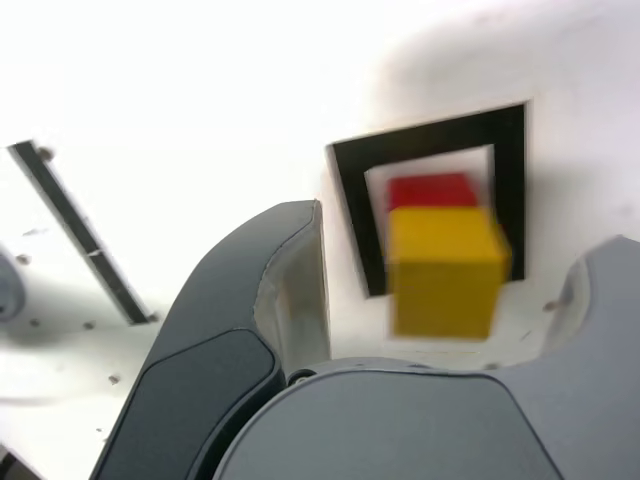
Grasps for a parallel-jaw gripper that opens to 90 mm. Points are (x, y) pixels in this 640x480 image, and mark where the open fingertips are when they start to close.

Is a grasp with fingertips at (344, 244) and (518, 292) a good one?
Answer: Yes

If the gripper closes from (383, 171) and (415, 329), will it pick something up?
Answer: Yes

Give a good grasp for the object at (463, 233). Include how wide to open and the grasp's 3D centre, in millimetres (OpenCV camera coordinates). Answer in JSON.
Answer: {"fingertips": [[365, 258], [511, 259]], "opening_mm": 64, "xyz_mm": [54, 8, 176]}

